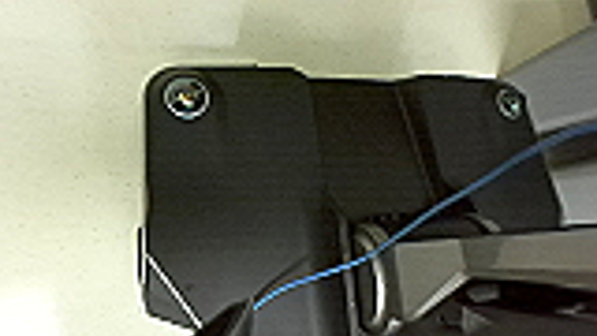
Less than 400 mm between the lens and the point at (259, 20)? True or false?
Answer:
False
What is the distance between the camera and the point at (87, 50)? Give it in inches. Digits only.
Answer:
27.3
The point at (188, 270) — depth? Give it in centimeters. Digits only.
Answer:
39.3
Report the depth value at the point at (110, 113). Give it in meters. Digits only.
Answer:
0.682
